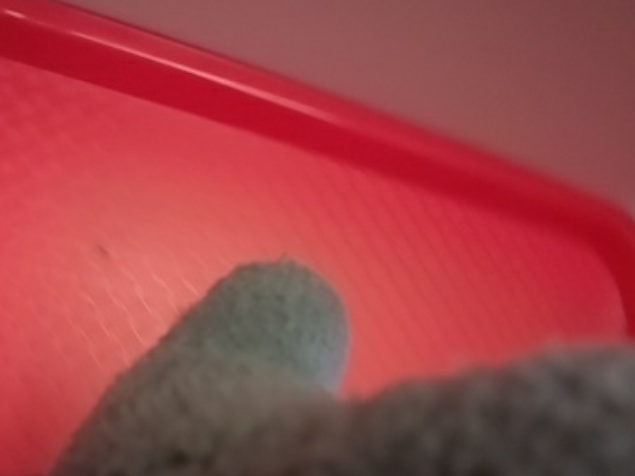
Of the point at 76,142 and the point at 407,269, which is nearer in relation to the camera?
the point at 76,142

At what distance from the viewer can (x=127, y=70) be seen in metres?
0.212

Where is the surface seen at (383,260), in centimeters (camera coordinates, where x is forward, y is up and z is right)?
(25.0, -1.0, 2.8)

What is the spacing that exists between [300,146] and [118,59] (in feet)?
0.258

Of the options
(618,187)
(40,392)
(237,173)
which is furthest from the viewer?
(618,187)

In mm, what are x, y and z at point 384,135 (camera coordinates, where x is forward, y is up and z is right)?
(251, 43, 28)

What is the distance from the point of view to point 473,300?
10.51 inches

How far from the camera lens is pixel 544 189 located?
286 mm

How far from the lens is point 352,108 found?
9.75 inches

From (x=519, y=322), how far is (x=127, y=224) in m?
0.184

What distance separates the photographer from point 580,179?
29.4 cm

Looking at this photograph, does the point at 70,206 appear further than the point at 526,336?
No

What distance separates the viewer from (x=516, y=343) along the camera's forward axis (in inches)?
10.70

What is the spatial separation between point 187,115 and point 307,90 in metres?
0.050

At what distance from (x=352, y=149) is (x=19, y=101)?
0.431 feet

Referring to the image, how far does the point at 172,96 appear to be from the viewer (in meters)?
0.221

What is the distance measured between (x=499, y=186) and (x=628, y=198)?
0.079 meters

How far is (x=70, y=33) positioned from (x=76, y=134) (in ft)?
0.115

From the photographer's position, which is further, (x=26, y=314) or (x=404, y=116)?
(x=404, y=116)

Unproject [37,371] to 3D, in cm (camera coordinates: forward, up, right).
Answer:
(18.3, -4.5, -9.6)

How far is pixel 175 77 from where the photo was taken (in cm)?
21.7

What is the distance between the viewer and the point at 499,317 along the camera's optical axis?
0.271m

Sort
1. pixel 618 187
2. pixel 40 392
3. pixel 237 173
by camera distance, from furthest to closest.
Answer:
pixel 618 187
pixel 237 173
pixel 40 392
